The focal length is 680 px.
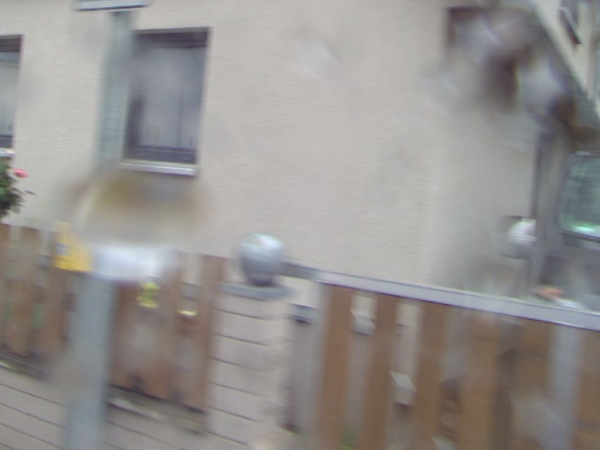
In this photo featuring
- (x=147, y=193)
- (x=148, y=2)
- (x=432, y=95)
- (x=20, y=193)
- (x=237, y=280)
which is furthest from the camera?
(x=20, y=193)

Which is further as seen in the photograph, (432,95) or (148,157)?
(148,157)

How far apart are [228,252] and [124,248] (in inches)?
72.6

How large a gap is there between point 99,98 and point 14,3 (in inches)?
52.0

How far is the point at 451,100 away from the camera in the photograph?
4104 mm

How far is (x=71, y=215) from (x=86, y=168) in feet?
1.22

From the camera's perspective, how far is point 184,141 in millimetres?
23173

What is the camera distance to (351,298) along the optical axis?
4083mm

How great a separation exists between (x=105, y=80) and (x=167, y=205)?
1.14 metres

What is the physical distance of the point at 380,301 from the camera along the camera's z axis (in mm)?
4061

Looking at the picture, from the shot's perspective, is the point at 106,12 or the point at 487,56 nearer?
the point at 106,12

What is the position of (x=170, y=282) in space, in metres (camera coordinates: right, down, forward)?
(-0.93, 0.39, 4.81)

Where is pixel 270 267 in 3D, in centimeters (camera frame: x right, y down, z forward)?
(-11, 15, 250)

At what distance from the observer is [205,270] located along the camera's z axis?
4.68 metres

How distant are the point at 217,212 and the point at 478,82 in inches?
77.7

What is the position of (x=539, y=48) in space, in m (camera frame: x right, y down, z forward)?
(1.55, -1.11, 4.46)

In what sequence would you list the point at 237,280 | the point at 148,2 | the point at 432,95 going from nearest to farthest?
the point at 148,2, the point at 432,95, the point at 237,280

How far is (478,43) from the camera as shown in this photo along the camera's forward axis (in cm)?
454

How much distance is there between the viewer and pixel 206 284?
4.56 meters

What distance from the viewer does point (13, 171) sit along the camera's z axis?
5558mm

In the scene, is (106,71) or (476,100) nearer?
(476,100)

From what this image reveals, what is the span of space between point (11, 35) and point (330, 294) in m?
3.64

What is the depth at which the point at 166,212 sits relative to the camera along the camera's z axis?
4.88 m
